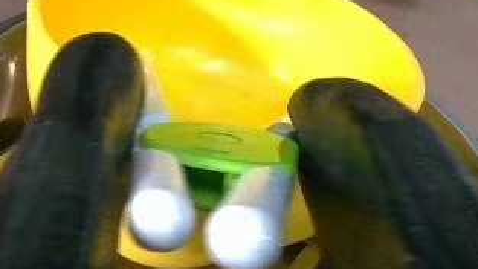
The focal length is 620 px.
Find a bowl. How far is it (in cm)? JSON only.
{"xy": [237, 22], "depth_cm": 21.9}
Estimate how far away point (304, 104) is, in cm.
10.4
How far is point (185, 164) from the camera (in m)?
0.09
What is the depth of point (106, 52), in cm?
10.3
